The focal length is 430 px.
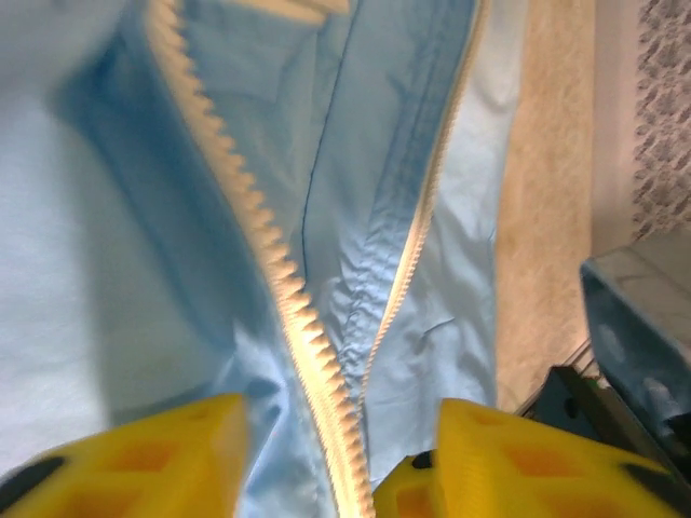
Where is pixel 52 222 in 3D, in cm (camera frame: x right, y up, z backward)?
(-8.1, 1.1, -12.0)

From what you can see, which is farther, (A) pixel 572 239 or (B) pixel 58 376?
(A) pixel 572 239

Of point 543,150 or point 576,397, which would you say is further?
point 543,150

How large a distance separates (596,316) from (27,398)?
160mm

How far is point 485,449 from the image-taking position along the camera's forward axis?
69mm

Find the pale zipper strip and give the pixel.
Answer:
(275, 259)

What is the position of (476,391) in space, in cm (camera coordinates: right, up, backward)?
(9.7, -9.0, -29.6)

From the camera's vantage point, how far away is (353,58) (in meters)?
0.19

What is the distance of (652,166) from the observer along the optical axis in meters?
0.57

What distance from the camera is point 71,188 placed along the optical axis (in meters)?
0.12

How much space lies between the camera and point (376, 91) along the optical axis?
0.20 meters

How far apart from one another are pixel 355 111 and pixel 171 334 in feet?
0.41

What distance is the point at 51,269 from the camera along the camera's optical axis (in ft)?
0.40

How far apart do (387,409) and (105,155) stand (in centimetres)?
19.2

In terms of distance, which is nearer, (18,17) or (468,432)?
(468,432)

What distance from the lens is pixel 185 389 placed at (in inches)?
5.72

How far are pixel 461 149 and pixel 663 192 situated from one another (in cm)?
46.9

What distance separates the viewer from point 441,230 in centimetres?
27.0
